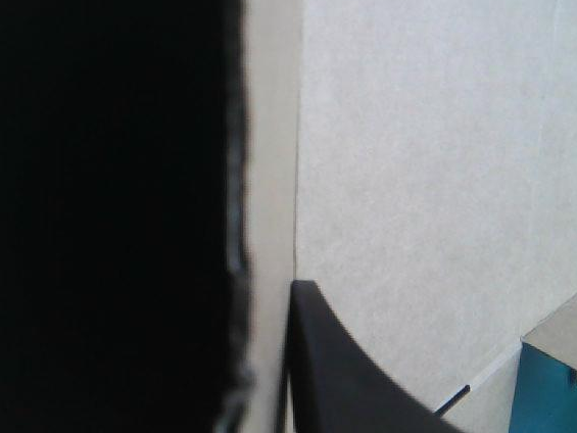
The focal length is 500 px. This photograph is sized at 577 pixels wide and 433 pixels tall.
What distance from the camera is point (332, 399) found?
0.073m

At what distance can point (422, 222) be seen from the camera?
0.202 meters

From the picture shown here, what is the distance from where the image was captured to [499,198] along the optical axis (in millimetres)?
248

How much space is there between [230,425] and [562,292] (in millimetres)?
348

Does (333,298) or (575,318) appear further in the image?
(575,318)

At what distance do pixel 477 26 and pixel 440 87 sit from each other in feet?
0.103

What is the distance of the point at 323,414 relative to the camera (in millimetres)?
69

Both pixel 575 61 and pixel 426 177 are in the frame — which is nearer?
pixel 426 177

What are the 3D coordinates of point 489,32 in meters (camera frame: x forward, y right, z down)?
(0.203, 0.080, -0.074)

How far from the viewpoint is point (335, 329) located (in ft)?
0.310

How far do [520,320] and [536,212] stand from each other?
6.6cm

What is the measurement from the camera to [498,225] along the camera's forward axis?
25.5 cm

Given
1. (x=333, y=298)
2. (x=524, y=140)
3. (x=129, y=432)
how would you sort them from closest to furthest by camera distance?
1. (x=129, y=432)
2. (x=333, y=298)
3. (x=524, y=140)

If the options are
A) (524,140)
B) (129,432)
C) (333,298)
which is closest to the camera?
(129,432)

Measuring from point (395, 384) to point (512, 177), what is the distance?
0.665ft

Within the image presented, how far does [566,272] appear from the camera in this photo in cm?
35.1

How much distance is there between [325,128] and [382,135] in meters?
0.029

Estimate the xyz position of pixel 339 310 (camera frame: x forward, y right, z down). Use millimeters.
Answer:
(178, 18, 33)

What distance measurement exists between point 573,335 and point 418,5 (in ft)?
0.829

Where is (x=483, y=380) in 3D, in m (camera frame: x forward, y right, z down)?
(0.288, 0.106, 0.089)

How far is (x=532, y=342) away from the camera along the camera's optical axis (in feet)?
1.036

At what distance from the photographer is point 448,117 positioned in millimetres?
197

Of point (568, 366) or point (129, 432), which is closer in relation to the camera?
point (129, 432)
